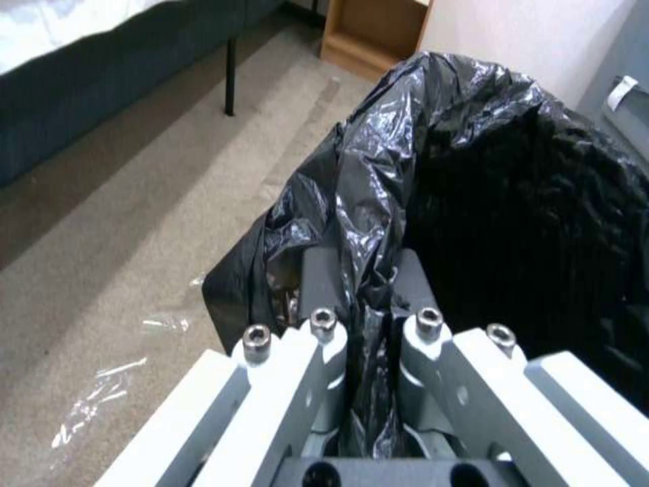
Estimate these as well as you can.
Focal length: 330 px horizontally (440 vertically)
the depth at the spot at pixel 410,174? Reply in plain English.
The image puts the spot at pixel 410,174 at a depth of 131 millimeters.
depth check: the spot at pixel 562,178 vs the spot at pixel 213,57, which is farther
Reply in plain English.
Given the spot at pixel 562,178 and the spot at pixel 213,57, the farther one from the lens is the spot at pixel 213,57.
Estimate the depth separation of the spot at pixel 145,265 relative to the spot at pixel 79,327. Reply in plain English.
Along the optical axis, the spot at pixel 145,265 is offset behind the spot at pixel 79,327 by 97 millimeters.
